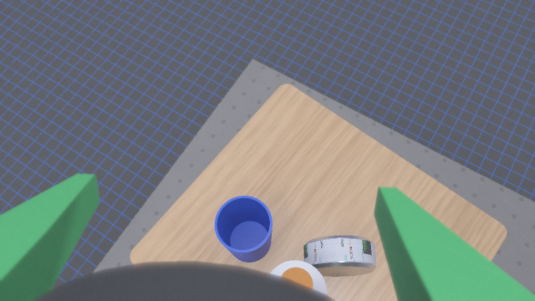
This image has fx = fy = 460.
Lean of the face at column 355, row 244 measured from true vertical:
69°
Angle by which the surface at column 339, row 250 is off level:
5°
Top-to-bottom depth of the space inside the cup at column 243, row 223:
0.087 m
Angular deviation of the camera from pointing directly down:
24°
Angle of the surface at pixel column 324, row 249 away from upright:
62°
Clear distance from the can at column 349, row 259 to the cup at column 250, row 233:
0.041 m
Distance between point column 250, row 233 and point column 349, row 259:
0.151 m
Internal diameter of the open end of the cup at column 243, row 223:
0.061 m
